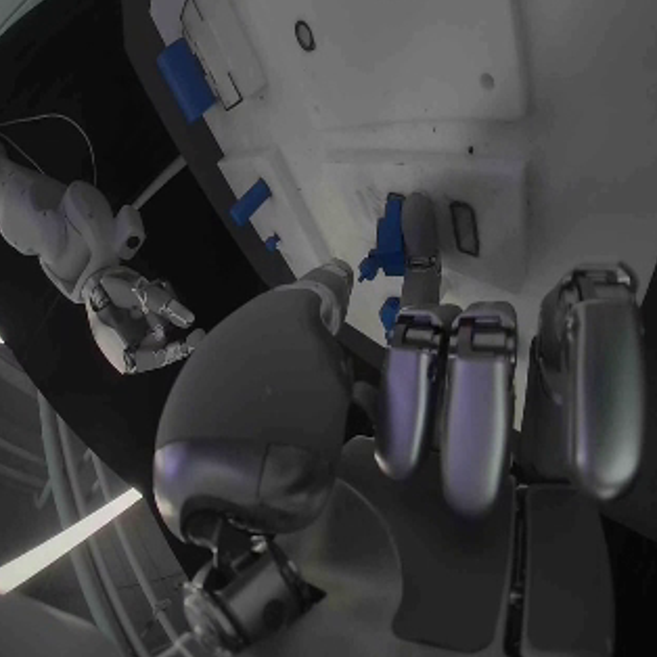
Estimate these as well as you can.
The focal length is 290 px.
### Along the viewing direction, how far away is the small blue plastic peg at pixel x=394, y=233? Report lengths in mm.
approximately 122 mm

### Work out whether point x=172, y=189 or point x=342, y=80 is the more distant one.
point x=172, y=189

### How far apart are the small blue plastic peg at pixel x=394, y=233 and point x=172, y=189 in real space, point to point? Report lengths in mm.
approximately 1612 mm

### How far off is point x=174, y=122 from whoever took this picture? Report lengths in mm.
approximately 452 mm

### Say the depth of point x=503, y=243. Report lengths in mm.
approximately 98 mm

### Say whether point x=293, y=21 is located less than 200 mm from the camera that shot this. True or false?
true

